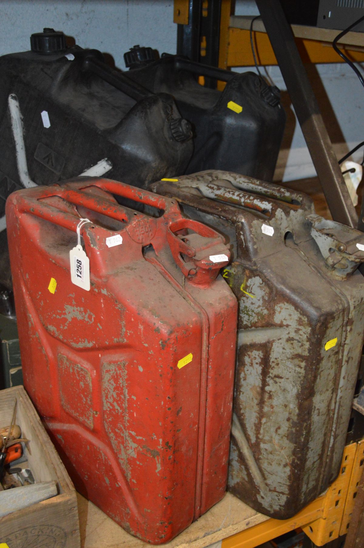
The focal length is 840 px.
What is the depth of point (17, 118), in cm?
135.3
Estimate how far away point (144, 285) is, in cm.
98.1
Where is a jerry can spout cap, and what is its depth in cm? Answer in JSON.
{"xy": [197, 250], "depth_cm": 99.6}
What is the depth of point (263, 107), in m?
1.33
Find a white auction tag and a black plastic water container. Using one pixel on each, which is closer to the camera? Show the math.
White auction tag: at (80, 268), depth ~ 100.0 cm
Black plastic water container: at (218, 113), depth ~ 132.7 cm
Comparison: 100.0 < 132.7
Answer: white auction tag
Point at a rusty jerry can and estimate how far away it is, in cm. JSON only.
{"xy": [127, 347], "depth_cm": 98.8}
